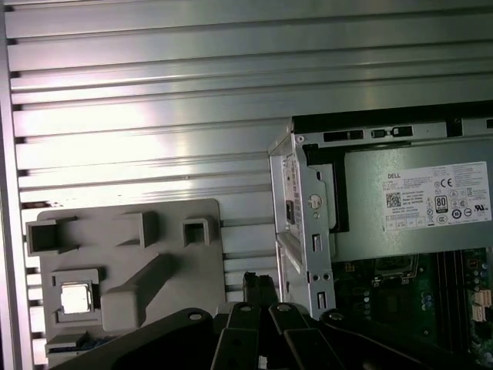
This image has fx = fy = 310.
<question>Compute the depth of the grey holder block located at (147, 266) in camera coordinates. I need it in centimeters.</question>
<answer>roughly 30.9 centimeters</answer>
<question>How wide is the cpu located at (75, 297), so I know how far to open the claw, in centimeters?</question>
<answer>roughly 3.4 centimeters</answer>
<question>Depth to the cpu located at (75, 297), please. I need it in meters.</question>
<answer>roughly 0.350 meters</answer>
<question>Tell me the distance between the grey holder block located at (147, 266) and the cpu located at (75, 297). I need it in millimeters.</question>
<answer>roughly 115 millimeters</answer>
